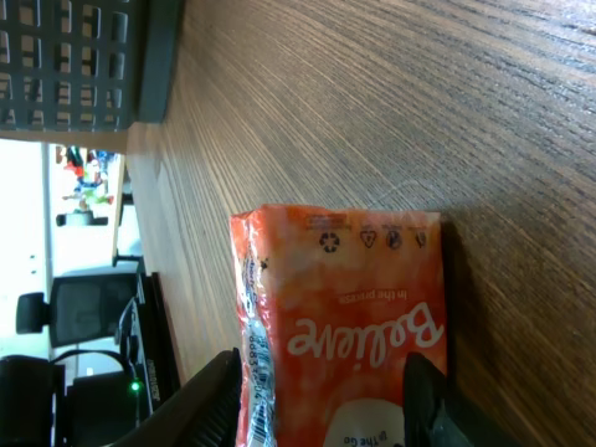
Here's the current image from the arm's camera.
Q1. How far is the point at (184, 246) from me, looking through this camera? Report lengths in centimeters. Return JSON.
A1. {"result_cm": 37}

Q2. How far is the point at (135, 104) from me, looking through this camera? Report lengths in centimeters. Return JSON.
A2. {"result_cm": 44}

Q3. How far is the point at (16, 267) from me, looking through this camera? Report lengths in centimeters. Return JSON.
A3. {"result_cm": 249}

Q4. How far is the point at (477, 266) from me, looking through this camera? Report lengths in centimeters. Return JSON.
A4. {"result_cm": 10}

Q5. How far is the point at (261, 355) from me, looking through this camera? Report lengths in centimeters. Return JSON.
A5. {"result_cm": 9}

